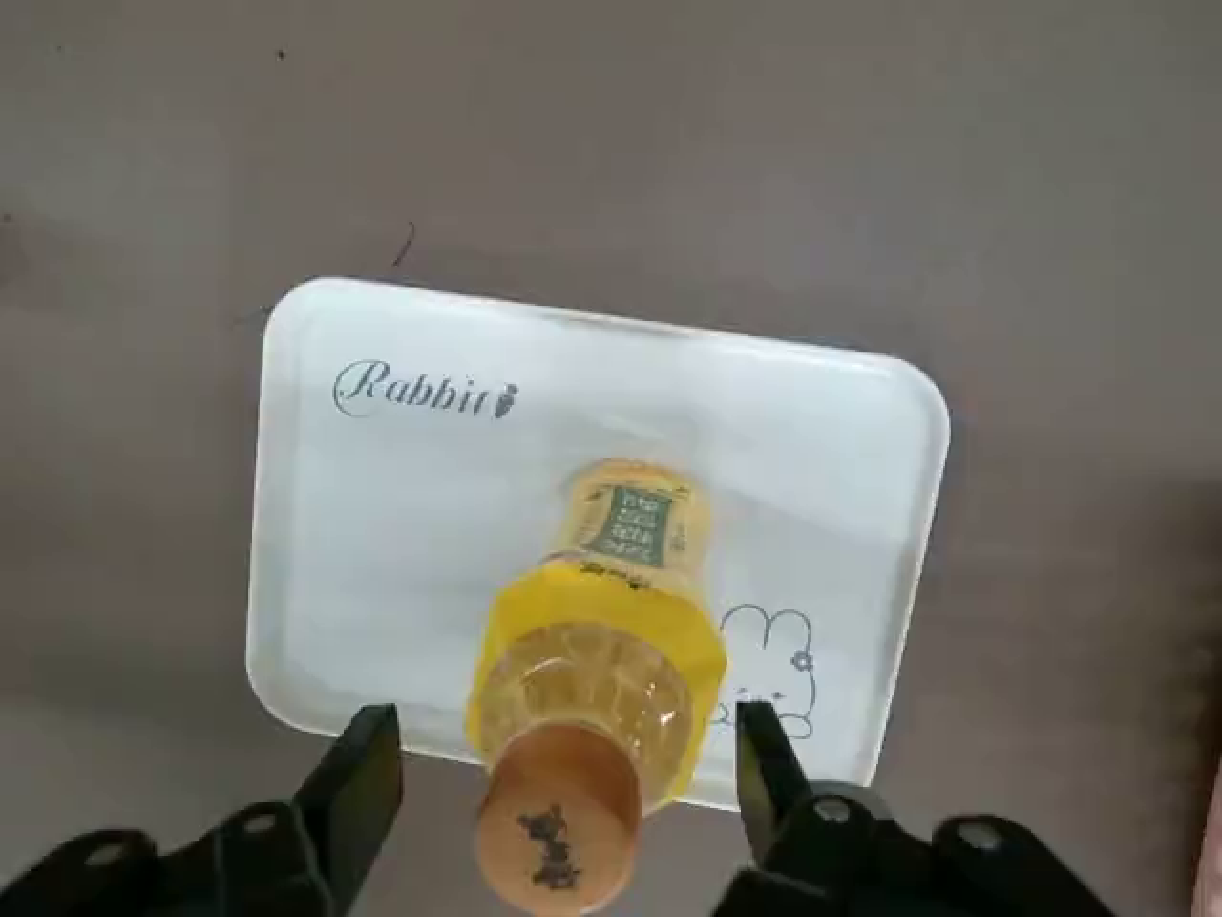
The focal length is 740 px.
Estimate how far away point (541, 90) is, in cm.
31.6
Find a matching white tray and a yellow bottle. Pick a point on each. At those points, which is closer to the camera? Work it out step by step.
Matching white tray: at (430, 419), depth ~ 34.3 cm
Yellow bottle: at (600, 669), depth ~ 16.0 cm
Compare the depths: 16.0 < 34.3
Answer: yellow bottle
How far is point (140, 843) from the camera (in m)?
0.099
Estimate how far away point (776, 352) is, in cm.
32.2
